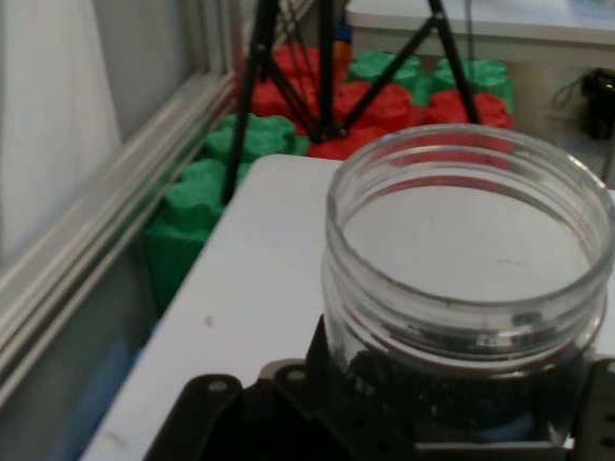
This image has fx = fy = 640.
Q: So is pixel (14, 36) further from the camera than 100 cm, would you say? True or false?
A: False
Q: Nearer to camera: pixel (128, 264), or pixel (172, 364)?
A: That's pixel (172, 364).
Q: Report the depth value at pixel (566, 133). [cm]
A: Pixel (566, 133) sits about 197.9 cm away.
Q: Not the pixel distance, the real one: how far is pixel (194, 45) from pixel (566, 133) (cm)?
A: approx 135.0 cm
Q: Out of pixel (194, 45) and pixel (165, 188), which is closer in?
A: The closer one is pixel (165, 188).
